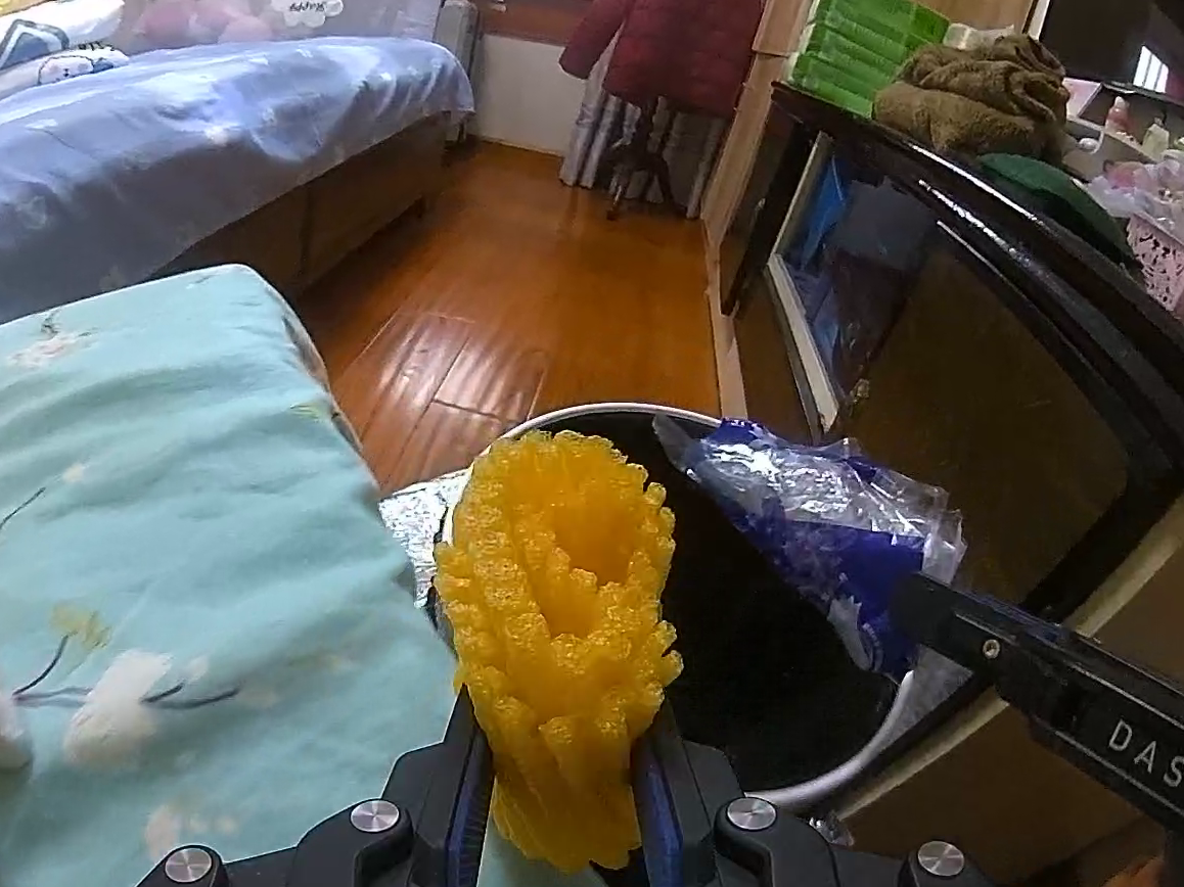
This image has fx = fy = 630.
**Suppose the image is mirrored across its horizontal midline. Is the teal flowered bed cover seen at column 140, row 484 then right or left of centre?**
left

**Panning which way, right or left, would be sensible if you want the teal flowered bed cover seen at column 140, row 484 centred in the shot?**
left

